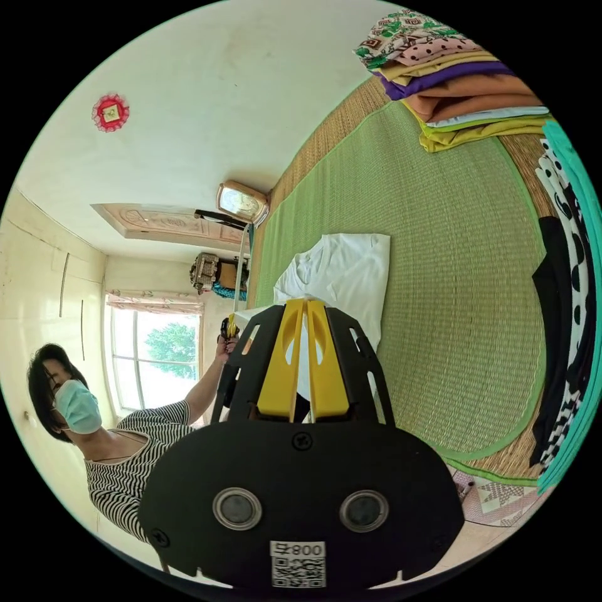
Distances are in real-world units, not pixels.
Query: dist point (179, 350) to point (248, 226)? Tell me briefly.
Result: Estimated: 3.43 metres.
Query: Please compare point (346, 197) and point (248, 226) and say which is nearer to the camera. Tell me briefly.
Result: Pretty sure it's point (346, 197).
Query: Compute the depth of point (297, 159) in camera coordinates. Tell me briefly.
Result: Somewhere near 0.87 metres.
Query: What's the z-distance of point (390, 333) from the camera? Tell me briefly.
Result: About 0.33 metres from the camera.
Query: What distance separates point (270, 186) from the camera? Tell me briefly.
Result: Its depth is about 1.23 metres.
